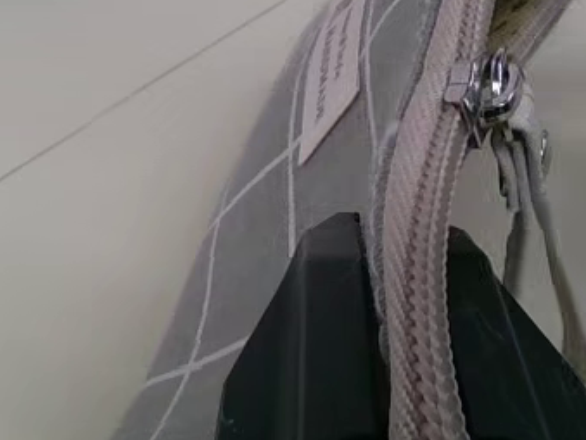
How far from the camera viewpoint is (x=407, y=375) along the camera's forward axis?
6.3cm

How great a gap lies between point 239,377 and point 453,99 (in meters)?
0.039

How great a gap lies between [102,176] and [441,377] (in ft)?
0.648

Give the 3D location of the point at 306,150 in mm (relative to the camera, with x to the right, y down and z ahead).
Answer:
(3, -14, 137)

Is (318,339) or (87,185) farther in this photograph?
(87,185)

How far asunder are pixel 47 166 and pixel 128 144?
31mm

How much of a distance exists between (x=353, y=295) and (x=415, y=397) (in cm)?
1.3

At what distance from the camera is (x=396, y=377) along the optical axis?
6.3 cm

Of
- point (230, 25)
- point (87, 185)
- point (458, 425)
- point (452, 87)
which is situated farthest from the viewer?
point (230, 25)

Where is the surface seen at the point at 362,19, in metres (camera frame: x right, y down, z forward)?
(0.014, -0.042, 0.139)

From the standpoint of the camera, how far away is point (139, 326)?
178mm

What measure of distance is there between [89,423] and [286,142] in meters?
0.077

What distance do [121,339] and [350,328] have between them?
4.77 inches

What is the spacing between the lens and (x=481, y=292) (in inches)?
2.72

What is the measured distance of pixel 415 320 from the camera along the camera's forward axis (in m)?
0.065

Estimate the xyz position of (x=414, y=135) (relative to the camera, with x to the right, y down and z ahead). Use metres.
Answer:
(0.014, -0.010, 0.077)

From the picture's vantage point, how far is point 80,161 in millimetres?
252

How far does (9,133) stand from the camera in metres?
0.281

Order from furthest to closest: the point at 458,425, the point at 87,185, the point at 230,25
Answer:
the point at 230,25, the point at 87,185, the point at 458,425

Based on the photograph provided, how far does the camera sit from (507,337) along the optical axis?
66mm

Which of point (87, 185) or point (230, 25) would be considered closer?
point (87, 185)

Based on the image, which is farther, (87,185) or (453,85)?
(87,185)

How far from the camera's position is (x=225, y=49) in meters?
0.295
